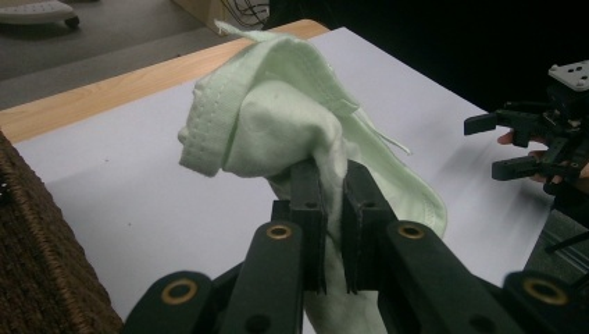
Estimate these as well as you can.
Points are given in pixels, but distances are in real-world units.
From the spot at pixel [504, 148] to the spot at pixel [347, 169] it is 500 mm.
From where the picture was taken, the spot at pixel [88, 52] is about 1446 mm away.
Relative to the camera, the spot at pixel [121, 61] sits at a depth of 1439 mm.
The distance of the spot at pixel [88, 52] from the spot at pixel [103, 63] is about 119 mm.
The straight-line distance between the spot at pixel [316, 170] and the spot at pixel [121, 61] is 1663 mm.
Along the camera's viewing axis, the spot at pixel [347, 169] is 100 mm out.
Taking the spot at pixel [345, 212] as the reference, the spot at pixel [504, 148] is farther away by 395 mm.
